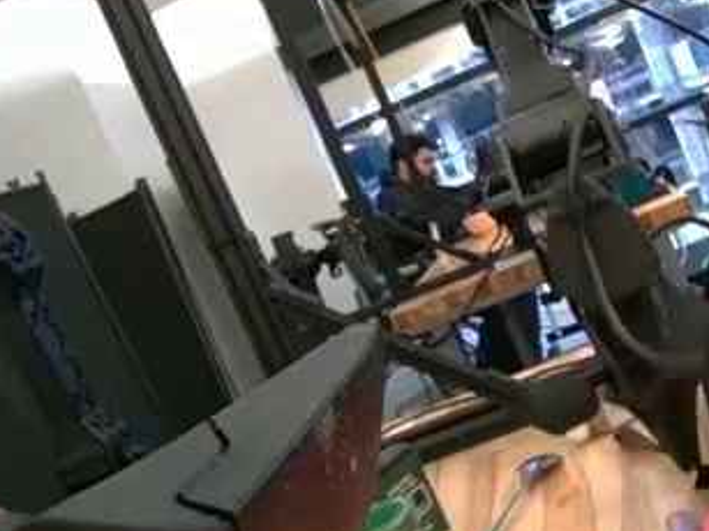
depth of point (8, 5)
About 3.84 m.
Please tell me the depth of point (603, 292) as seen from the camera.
About 0.42 m.
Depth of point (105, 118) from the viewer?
About 3.81 m.
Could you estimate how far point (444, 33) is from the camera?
About 4.08 m.
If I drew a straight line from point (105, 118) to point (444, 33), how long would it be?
About 1.77 m.
